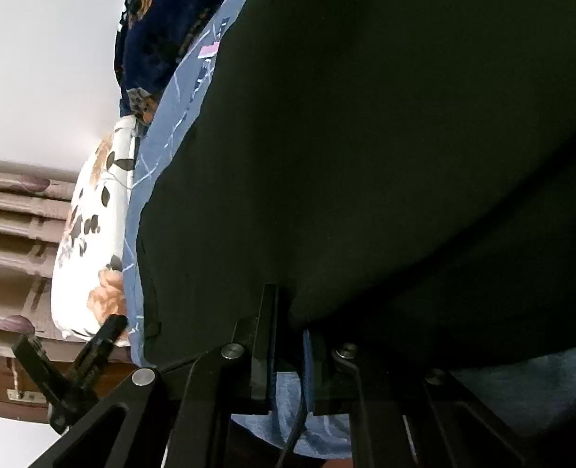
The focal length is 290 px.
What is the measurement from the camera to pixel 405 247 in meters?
0.08

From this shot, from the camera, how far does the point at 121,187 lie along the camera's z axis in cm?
50.7

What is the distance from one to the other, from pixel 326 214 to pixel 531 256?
7.8 cm

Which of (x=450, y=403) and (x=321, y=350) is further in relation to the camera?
(x=321, y=350)

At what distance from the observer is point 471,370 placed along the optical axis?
0.244 feet

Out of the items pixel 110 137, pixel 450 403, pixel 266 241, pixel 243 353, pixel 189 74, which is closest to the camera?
pixel 450 403

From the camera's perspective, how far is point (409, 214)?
8.4cm

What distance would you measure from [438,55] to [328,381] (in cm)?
11.2

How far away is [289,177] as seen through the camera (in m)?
0.13

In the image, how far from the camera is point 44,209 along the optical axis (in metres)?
0.72

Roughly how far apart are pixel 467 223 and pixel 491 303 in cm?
2.7

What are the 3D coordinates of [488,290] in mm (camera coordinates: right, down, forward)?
(62, 18, 73)

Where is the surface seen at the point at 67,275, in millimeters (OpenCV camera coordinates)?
(-525, 106, 539)

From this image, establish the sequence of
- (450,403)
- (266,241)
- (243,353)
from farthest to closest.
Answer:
1. (266,241)
2. (243,353)
3. (450,403)

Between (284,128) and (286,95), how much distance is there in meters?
0.02

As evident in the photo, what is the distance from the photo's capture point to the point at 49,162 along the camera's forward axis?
2.538 feet

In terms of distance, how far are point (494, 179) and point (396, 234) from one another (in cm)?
3.6

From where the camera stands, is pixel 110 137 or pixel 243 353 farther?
pixel 110 137

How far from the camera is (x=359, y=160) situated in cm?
10.5

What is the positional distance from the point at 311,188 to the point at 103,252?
0.52m

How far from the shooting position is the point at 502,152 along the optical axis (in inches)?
2.54

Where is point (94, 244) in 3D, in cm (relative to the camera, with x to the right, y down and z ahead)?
(-39.6, 2.7, 49.8)

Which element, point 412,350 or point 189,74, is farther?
point 189,74
